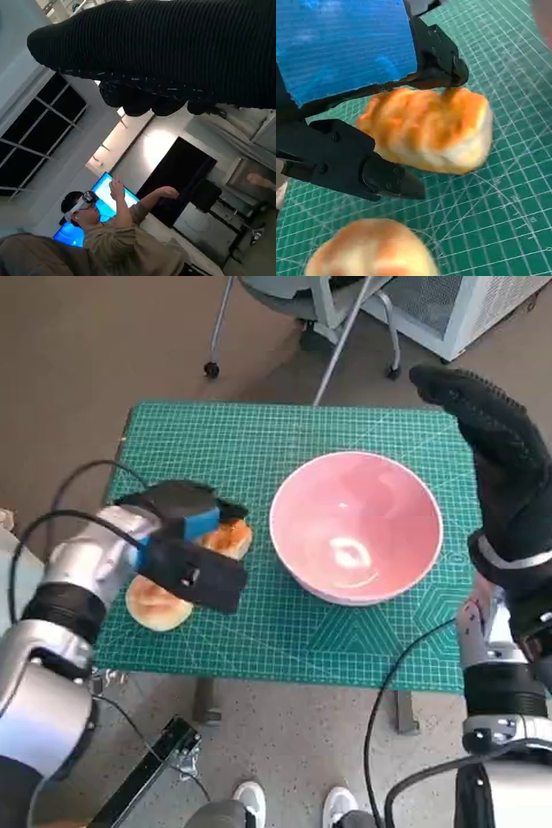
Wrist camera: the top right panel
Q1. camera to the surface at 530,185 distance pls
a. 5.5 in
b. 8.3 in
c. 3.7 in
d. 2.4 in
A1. a

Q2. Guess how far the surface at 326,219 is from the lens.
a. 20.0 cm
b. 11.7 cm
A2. a

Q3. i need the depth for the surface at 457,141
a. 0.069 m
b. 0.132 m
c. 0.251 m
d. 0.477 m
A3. b

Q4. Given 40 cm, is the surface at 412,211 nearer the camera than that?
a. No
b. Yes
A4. b

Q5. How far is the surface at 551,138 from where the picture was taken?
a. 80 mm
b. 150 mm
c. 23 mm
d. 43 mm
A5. b

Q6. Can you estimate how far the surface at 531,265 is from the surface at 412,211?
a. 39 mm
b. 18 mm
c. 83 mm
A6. c

